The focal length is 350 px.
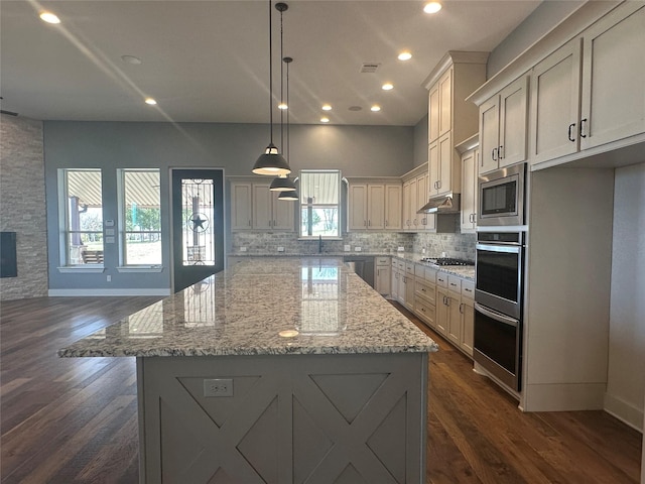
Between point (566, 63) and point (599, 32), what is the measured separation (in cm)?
24

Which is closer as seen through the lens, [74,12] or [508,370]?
[508,370]

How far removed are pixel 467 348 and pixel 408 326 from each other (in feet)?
7.96

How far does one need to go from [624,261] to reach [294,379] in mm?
2507

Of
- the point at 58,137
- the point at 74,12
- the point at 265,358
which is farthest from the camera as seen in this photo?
the point at 58,137

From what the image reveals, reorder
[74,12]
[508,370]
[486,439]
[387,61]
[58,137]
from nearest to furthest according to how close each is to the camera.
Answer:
1. [486,439]
2. [508,370]
3. [74,12]
4. [387,61]
5. [58,137]

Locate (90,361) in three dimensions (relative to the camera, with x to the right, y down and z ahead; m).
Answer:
(-2.37, 1.22, 3.54)

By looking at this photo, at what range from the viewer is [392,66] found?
4.35 meters

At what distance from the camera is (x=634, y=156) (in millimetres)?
2096

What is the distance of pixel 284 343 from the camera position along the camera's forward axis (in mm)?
1295

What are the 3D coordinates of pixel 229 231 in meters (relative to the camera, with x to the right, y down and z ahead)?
(-1.86, -0.21, 6.91)

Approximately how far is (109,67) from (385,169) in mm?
4805

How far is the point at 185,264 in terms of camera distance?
6996 millimetres

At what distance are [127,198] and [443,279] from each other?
6279 mm

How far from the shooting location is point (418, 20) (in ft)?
11.1

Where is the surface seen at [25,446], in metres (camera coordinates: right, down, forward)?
(-1.86, 1.28, 2.17)

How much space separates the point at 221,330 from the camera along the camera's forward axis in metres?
1.47

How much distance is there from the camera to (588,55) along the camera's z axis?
2012 millimetres

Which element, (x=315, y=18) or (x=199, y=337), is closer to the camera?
(x=199, y=337)

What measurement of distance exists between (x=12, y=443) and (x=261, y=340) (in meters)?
2.13

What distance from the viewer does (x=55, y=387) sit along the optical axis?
9.75ft

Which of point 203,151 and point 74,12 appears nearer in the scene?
point 74,12

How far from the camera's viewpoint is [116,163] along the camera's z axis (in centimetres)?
684
